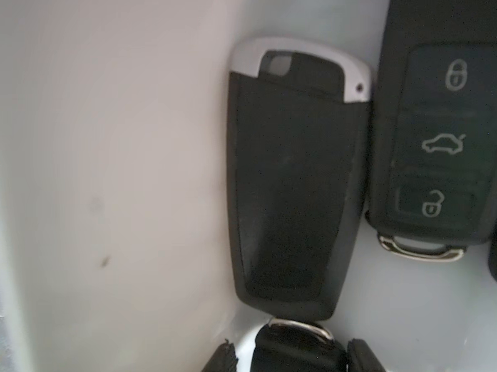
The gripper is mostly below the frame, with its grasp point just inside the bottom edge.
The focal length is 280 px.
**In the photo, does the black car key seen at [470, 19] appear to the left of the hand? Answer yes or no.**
No.

